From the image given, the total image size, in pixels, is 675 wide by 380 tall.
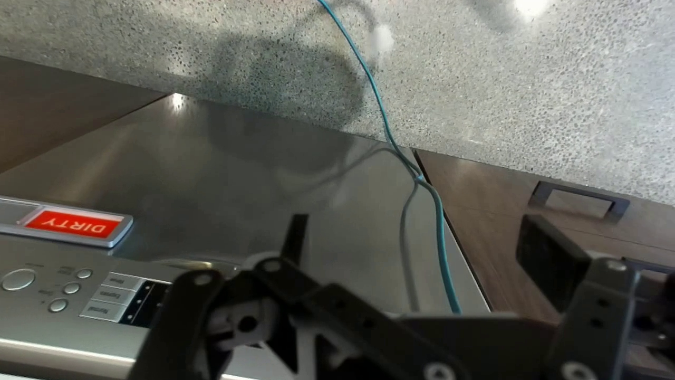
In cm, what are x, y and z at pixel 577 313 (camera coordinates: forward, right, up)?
(8.7, 5.4, -2.7)

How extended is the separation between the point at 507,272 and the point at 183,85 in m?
0.86

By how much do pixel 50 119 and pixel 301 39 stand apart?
0.54 meters

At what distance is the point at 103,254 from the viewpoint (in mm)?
368

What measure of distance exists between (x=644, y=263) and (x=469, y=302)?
0.39 m

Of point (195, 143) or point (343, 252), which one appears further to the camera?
point (195, 143)

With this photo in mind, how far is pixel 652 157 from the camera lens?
104.9cm

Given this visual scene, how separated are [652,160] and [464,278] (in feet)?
3.01

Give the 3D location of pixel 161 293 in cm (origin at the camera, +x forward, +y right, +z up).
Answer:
(32.9, -15.2, -8.6)

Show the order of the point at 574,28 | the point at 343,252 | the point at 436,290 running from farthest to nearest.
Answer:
the point at 574,28, the point at 343,252, the point at 436,290

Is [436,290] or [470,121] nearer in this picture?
[436,290]

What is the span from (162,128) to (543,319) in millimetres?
675

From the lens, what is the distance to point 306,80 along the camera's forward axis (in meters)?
0.97

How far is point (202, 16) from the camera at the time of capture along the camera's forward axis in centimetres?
91.5

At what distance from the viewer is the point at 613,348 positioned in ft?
0.25

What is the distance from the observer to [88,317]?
11.66 inches

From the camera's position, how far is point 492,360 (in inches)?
3.24

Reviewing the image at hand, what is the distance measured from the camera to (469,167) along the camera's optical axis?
3.042 ft

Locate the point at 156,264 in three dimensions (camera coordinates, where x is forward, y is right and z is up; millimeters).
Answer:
(382, -180, -72)

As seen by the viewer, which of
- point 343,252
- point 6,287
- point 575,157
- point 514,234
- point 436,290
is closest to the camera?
point 6,287

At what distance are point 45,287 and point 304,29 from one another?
0.78 meters

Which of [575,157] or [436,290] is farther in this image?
[575,157]

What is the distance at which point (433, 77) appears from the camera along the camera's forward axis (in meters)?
0.96
